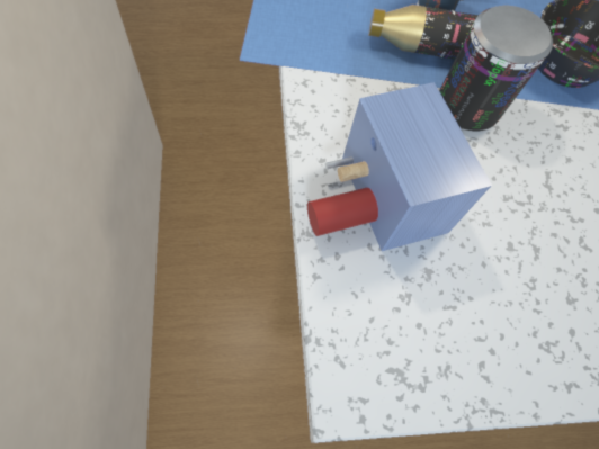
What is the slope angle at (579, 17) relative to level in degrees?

70

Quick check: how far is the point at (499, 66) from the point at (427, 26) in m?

0.125

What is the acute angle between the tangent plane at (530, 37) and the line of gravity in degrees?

90

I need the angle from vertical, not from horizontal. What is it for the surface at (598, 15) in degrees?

19

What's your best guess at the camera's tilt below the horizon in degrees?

64

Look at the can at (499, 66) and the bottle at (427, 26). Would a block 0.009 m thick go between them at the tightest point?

yes

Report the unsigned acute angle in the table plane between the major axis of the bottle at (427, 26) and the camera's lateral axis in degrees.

9

